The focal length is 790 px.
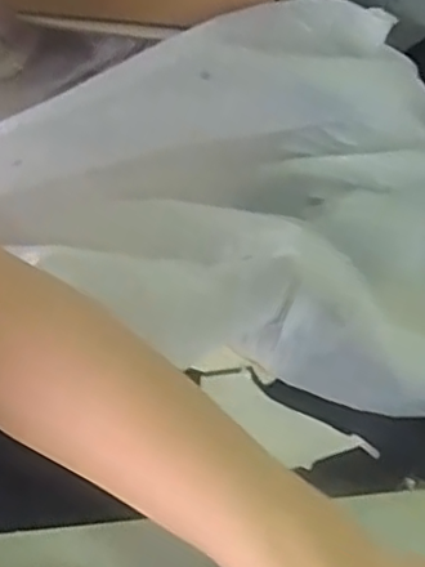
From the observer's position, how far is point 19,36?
25.52 inches

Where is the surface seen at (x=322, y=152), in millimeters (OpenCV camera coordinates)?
(70, -83, 504)

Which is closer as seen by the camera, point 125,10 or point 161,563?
point 161,563

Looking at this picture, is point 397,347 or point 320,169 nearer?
point 397,347

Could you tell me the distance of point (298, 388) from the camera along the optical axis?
0.466 meters

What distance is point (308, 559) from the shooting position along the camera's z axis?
25.9cm

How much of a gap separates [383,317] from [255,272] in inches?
2.87

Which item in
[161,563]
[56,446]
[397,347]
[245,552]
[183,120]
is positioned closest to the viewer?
[245,552]

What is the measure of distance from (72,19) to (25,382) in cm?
35.6

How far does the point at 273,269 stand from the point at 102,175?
0.129 meters

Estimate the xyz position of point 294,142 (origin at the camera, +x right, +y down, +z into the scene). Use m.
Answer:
(0.052, -0.090, 0.505)

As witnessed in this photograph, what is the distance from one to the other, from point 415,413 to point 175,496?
200 millimetres

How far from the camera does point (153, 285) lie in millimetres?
439

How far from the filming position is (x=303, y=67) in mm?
510

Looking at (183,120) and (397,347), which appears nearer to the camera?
(397,347)

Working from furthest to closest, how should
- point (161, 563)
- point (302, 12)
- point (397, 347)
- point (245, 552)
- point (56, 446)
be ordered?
point (302, 12) → point (397, 347) → point (161, 563) → point (56, 446) → point (245, 552)

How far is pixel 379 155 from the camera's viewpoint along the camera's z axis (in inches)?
19.73

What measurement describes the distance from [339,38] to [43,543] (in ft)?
1.217

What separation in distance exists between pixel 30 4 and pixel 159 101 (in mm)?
174

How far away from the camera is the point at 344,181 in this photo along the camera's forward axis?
497mm

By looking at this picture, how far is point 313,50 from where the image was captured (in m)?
0.524

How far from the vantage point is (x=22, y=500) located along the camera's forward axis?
41.6 cm

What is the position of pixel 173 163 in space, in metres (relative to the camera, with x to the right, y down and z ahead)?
(-0.024, -0.075, 0.486)
